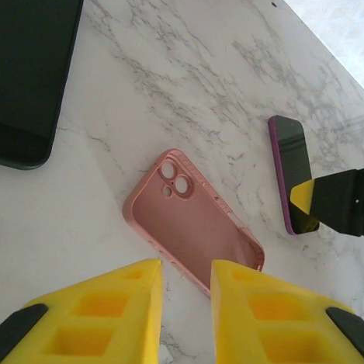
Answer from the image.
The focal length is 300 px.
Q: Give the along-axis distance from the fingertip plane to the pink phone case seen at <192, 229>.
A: 13.3 cm in the pointing direction.
